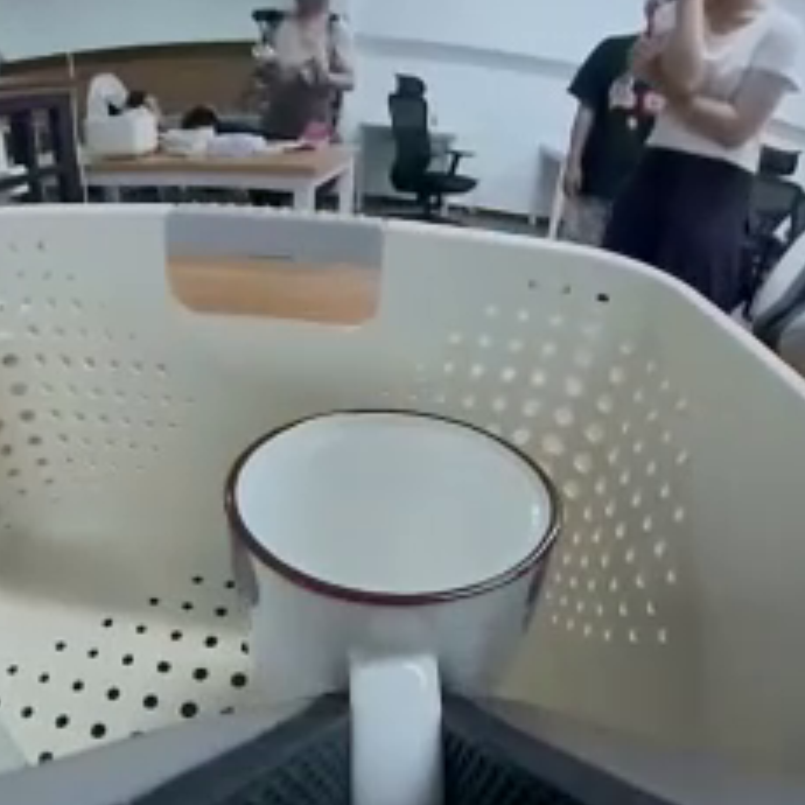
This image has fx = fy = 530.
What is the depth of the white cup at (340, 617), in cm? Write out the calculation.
Real size ≈ 5.8 cm
Opposite edges: (240, 579), (494, 678)
Size in pixels = √((494 - 240)² + (678 - 579)²) = 273 px
Distance = focal length × real size / size in pixels = 530 × 5.8 / 273 = 11.3 cm
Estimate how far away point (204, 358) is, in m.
0.172
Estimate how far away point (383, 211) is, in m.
4.266
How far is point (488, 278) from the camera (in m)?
0.158
